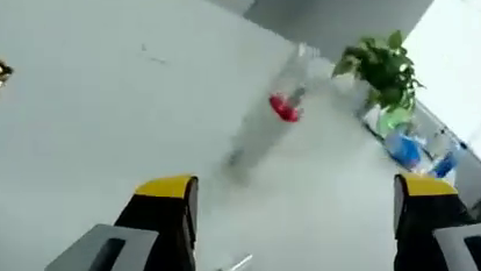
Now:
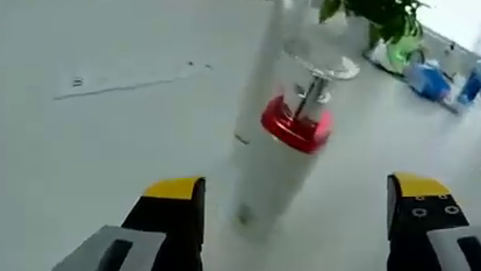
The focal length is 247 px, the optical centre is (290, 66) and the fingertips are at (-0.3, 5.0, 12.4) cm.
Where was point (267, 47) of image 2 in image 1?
[274, 83]
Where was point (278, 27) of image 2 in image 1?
[288, 68]
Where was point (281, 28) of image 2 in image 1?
[291, 70]
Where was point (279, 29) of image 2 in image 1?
[289, 71]
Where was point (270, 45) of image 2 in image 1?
[276, 82]
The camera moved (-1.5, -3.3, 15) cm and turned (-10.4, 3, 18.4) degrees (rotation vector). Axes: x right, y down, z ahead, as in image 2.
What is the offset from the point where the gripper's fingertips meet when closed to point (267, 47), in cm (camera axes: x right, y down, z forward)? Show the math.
Match in image 1: (274, 83)
Lens distortion: small
Corrected for the turn = (274, 83) rotated by (10.4, -3, -18.4) degrees = (260, 45)
Disparity in x = 260 - 267 = -7 px, too small to triangulate
Depth ≈ 18.8 cm
Right of the camera = (x - centre x) · depth / focal length = (267 - 290) · 18.8 / 247 = -1.8 cm
Down from the camera = (y - centre y) · depth / focal length = (47 - 66) · 18.8 / 247 = -1.4 cm
Offset = (right, down, depth) - fingertips = (-1.8, -1.4, 18.8) - (-0.3, 5.0, 12.4) = (-1.5, -6.4, 6.4) cm
Would closing now pinch that exact spot? no
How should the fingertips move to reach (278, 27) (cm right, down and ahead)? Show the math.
Match in image 1: (288, 68)
Lens distortion: small
Corrected for the turn = (288, 68) rotated by (10.4, -3, -18.4) degrees = (269, 26)
Disparity in x = 269 - 278 = -9 px, too small to triangulate
Depth ≈ 18.4 cm
Right of the camera = (x - centre x) · depth / focal length = (278 - 290) · 18.4 / 247 = -0.9 cm
Down from the camera = (y - centre y) · depth / focal length = (27 - 66) · 18.4 / 247 = -2.9 cm
Offset = (right, down, depth) - fingertips = (-0.9, -2.9, 18.4) - (-0.3, 5.0, 12.4) = (-0.6, -7.9, 6.0) cm
Would closing now pinch that exact spot? no
